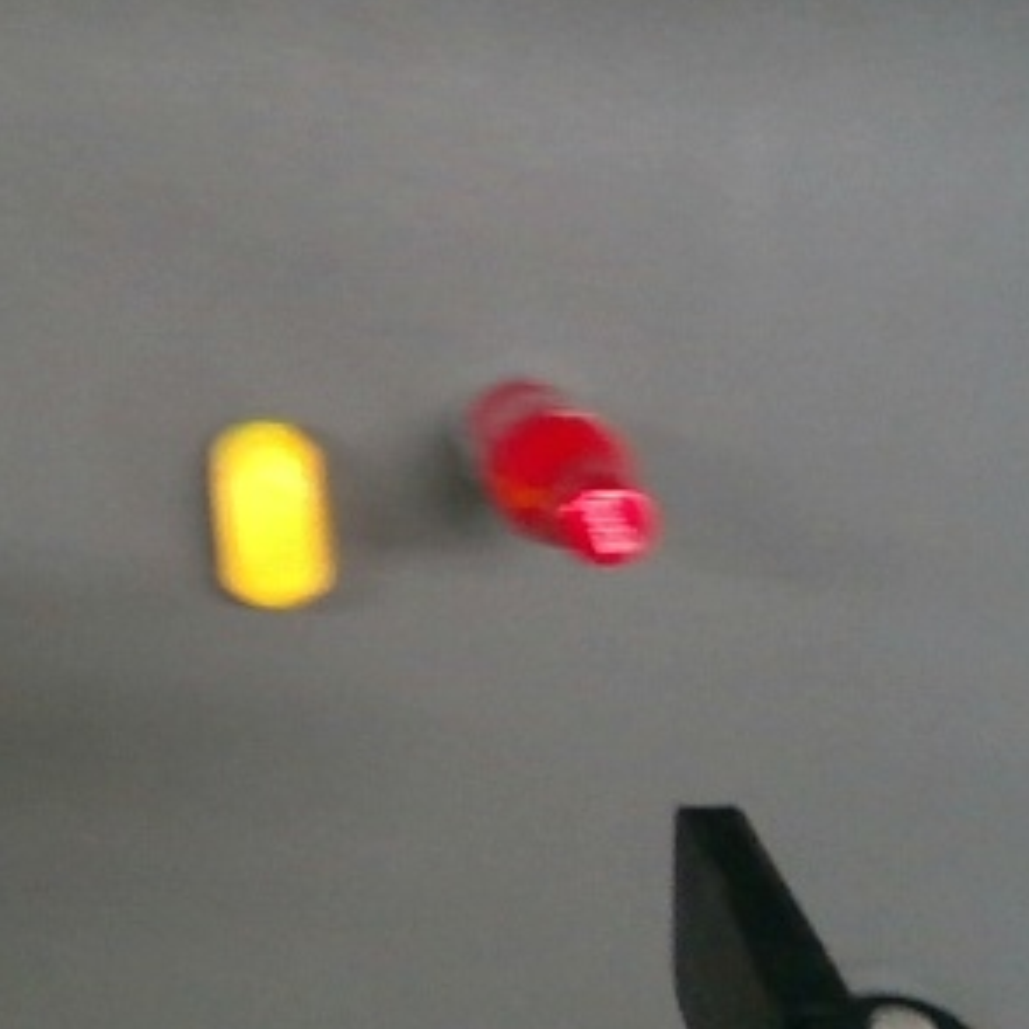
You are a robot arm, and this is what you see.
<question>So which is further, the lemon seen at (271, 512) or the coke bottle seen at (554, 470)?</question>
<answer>The lemon is deeper.</answer>
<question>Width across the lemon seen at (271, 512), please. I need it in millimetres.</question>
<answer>It's about 51 millimetres across.</answer>
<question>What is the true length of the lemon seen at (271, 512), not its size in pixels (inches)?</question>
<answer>It's about 3.2 inches long.</answer>
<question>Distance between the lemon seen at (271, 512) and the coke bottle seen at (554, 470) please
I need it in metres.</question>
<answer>Roughly 0.141 metres in a straight line.</answer>
